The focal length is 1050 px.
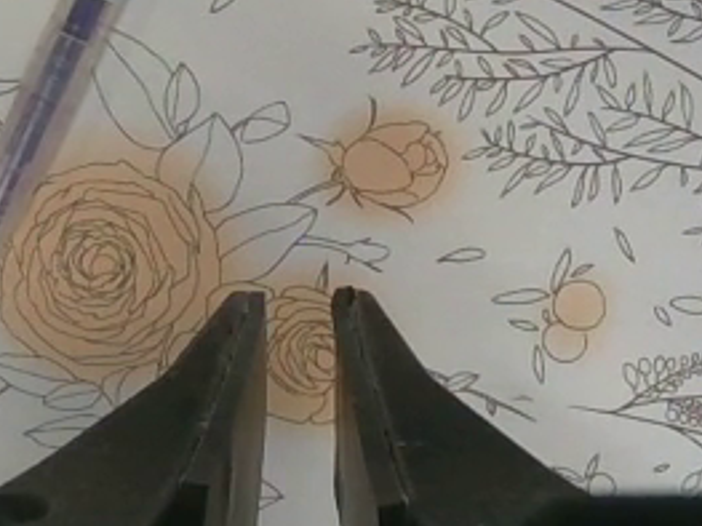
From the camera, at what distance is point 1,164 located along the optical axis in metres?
0.18

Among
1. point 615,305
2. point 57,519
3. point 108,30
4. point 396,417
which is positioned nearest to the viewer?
point 57,519

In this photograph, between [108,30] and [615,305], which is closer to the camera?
[108,30]

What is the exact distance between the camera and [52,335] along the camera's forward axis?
0.20 m

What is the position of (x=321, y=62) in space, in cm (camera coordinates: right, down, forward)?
(-0.5, -3.6, 18.8)

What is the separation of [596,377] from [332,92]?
7.4 cm

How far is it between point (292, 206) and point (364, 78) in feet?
0.09

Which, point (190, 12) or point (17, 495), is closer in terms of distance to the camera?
point (17, 495)

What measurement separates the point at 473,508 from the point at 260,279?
4.86 inches

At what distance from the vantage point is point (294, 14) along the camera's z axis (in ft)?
0.61

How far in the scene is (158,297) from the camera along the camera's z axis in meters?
0.20

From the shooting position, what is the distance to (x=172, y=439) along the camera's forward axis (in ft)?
0.30

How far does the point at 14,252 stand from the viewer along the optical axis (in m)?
0.19

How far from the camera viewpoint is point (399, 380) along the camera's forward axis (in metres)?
0.11

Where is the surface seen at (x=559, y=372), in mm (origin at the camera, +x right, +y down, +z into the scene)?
(39, 20, 203)

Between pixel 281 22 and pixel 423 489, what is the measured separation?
0.12 m

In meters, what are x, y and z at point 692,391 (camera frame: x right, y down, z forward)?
(0.065, 0.024, 0.206)

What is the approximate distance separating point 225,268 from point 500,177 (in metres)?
0.05

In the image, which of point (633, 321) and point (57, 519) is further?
point (633, 321)

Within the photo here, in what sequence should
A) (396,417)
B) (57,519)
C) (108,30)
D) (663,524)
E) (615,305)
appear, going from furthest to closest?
(615,305) > (108,30) > (396,417) > (57,519) > (663,524)

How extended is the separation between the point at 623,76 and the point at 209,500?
13.8 cm

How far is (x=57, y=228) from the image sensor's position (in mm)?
192

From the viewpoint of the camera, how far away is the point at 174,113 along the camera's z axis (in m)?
0.19
